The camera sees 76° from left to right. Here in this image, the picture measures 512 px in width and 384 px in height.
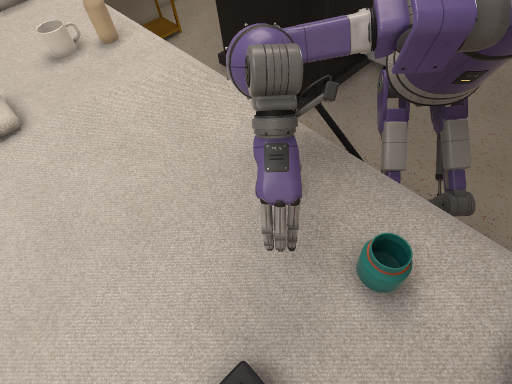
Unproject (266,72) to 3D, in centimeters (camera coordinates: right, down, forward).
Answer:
(1.3, -15.1, 41.3)

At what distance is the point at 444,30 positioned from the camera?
21.93 inches

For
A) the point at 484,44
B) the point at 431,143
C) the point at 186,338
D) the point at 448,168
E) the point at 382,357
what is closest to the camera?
the point at 382,357

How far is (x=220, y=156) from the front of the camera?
0.802 meters

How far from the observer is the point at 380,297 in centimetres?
57.4

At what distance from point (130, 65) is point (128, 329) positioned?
33.23 inches

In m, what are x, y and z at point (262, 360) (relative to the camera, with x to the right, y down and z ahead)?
(0.011, 0.274, 0.531)

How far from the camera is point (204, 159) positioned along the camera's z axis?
80.0 centimetres

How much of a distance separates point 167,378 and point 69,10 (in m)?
1.474

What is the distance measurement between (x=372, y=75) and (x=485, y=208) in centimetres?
113.2

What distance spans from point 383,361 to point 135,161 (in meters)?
0.679

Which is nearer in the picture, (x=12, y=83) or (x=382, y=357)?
(x=382, y=357)

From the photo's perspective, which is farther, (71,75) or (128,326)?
(71,75)

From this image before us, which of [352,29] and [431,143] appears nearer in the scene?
[352,29]

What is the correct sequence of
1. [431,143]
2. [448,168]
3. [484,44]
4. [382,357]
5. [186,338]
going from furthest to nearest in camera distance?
[431,143] → [448,168] → [484,44] → [186,338] → [382,357]

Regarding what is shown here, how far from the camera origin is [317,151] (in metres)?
0.786

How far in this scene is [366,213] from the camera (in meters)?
0.675

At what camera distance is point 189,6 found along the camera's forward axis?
3.021m

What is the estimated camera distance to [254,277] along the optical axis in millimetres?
614

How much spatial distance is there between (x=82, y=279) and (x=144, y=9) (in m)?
2.747

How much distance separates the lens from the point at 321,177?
739 millimetres

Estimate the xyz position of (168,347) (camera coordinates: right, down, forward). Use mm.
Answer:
(-149, 264, 554)

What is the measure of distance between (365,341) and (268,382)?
17.1 cm
